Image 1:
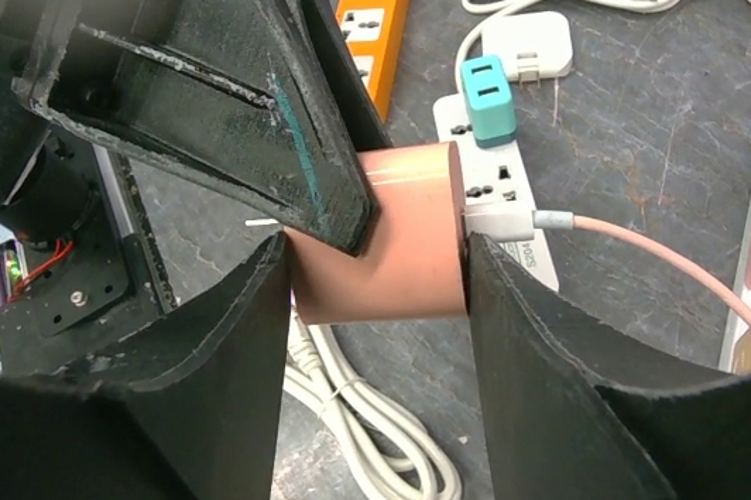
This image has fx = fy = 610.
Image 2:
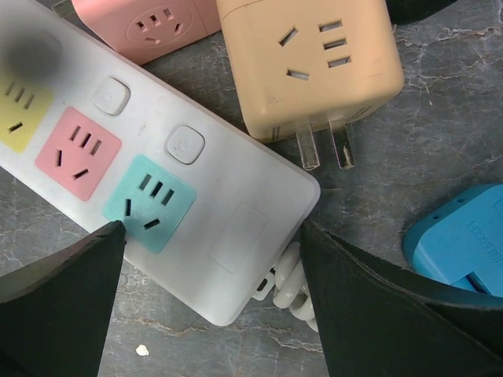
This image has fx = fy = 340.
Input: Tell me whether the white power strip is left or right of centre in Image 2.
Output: left
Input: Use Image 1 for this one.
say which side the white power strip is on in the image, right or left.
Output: right
